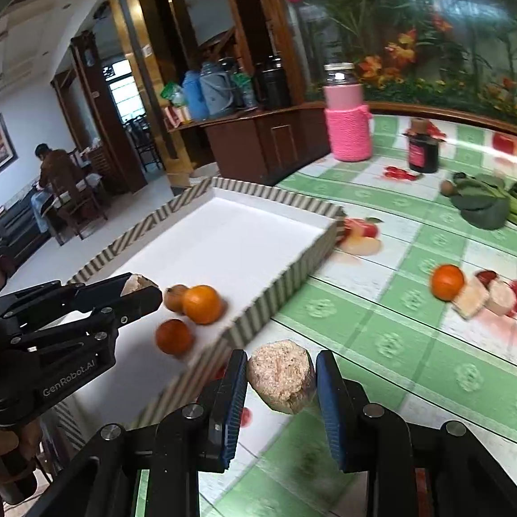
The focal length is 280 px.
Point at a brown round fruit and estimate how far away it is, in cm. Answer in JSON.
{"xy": [173, 295], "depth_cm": 24.2}
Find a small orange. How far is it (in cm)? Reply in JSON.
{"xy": [447, 283], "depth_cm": 19.7}
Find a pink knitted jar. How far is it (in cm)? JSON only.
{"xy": [350, 139], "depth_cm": 42.5}
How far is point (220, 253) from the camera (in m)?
0.312
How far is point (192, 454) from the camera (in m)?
0.063
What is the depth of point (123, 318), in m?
0.156
